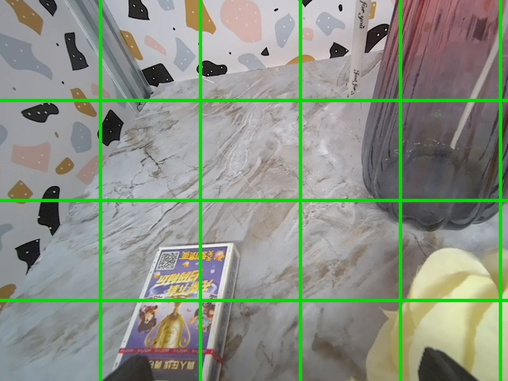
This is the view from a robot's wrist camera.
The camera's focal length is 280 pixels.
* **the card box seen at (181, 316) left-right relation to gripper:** left
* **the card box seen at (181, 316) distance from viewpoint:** 17.6 centimetres
